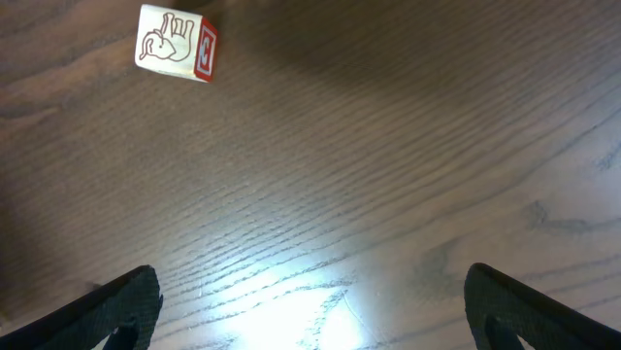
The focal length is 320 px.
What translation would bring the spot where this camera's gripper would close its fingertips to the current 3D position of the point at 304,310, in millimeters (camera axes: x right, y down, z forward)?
(-2, 55, 112)

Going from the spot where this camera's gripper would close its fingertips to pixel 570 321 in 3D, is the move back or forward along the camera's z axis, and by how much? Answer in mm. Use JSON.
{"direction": "back", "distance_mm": 38}

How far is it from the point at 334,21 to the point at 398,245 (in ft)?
0.465

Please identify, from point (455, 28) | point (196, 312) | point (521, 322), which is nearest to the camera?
point (521, 322)

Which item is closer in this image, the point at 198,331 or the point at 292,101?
the point at 292,101

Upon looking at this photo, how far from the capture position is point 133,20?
18.1cm

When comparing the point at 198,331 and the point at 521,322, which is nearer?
the point at 521,322

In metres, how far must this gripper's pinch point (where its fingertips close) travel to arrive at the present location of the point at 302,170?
0.106

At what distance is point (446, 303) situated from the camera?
0.679 feet

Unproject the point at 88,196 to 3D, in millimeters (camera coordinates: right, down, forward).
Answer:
(-137, 15, 196)

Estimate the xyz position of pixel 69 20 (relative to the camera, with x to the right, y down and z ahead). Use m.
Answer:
(-0.138, -0.089, 0.181)

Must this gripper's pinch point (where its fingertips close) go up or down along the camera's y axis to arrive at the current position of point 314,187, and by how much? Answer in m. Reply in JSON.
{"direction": "up", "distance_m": 0.026}

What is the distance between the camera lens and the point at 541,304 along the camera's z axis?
0.064 m

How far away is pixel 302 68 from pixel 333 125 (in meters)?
0.038

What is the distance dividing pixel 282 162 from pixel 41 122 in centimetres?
14.8

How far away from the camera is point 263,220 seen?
198mm

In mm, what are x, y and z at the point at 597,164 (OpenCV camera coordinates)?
(181, -5, 195)

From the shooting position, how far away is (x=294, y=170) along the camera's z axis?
0.194m

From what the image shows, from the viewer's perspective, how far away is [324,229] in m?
0.200

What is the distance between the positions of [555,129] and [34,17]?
0.317 m

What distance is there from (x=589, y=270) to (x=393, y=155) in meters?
0.152

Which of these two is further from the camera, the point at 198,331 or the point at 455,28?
the point at 198,331

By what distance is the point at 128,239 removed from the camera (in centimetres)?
20.0

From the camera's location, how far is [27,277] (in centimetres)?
20.3

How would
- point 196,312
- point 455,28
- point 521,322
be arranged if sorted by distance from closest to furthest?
point 521,322
point 455,28
point 196,312

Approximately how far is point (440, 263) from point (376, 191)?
0.064 meters

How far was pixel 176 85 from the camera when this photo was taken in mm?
187
